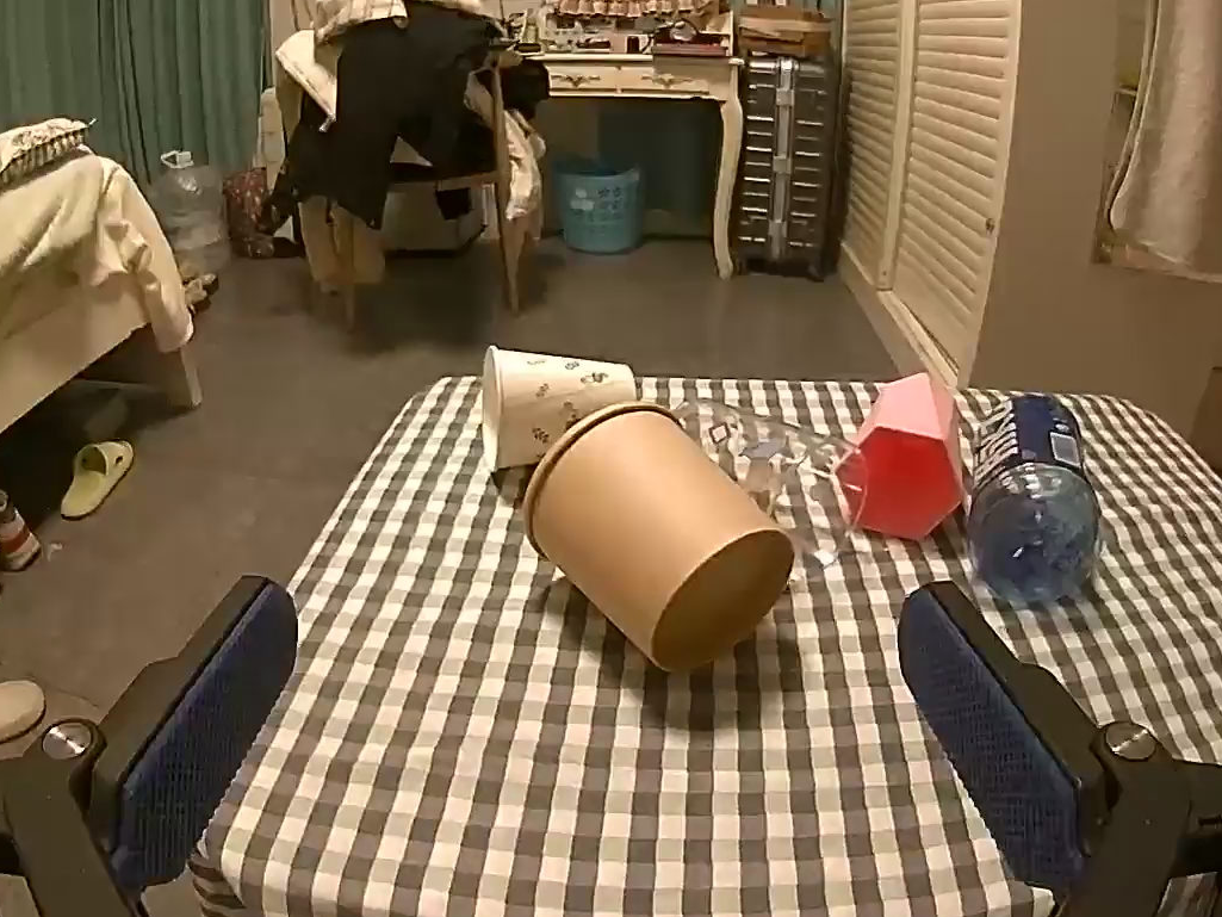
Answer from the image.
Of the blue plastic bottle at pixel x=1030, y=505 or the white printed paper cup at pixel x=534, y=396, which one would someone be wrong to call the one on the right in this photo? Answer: The white printed paper cup.
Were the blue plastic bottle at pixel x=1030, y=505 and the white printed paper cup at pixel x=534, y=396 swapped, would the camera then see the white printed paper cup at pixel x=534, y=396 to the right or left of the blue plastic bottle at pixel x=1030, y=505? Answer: Right.
